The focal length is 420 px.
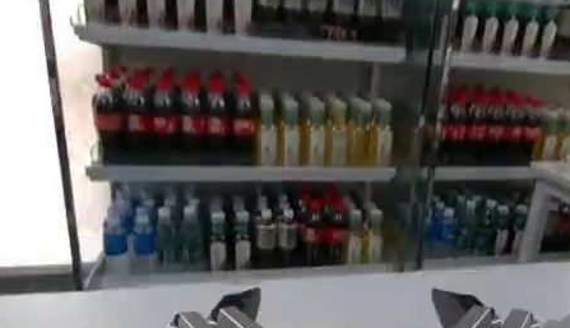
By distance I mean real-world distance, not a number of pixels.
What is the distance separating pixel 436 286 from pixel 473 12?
1.068 metres

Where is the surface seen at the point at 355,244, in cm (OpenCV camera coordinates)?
(23.1, 26.3, 134.8)

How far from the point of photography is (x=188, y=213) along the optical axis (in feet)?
4.117

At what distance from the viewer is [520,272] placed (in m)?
0.545

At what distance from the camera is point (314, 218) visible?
4.273 feet

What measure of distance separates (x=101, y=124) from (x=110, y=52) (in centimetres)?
38.2

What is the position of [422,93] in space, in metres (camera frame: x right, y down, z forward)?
(0.383, -0.194, 1.150)

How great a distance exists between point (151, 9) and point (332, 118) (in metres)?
0.567

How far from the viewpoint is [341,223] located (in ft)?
4.362

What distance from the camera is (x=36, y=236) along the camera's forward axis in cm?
186.6

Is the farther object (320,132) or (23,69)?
(23,69)

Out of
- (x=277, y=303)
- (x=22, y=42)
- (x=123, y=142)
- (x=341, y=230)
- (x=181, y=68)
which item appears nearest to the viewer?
(x=277, y=303)

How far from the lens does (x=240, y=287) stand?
49.8 cm

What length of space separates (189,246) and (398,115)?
0.756 metres

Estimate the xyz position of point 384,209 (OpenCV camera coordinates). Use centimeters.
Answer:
(33.3, 15.3, 137.3)

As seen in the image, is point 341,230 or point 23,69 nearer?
point 341,230

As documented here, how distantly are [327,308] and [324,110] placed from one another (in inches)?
34.68

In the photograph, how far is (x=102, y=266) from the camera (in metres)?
1.290

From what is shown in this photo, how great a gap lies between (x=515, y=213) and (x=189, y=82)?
1176 mm

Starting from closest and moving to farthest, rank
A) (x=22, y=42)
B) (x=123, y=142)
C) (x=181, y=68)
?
(x=123, y=142), (x=181, y=68), (x=22, y=42)

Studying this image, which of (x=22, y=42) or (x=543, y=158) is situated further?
(x=22, y=42)

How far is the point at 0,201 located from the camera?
180.9 cm

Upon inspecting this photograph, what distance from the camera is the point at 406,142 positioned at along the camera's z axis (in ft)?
4.139
